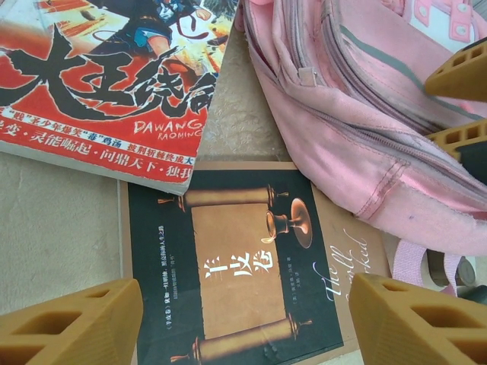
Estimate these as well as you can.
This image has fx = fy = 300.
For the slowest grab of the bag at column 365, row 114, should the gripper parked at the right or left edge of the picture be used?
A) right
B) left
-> B
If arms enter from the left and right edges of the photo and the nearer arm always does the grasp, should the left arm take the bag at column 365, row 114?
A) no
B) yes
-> A
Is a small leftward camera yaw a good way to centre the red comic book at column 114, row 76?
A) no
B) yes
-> B
